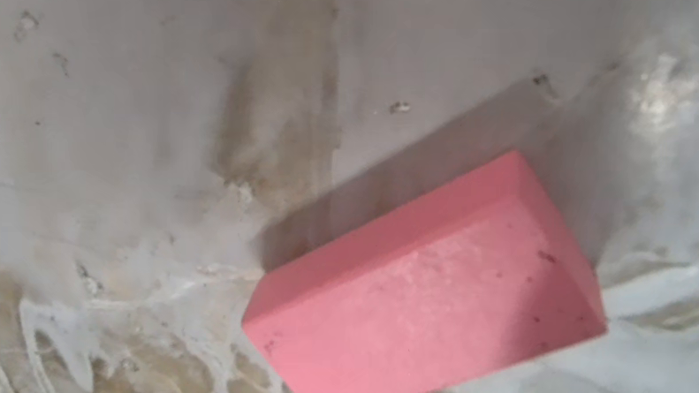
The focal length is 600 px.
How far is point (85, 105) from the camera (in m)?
0.12
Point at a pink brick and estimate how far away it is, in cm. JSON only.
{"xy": [455, 287], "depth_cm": 9.8}
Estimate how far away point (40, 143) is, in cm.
12.8
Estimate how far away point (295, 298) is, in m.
0.11
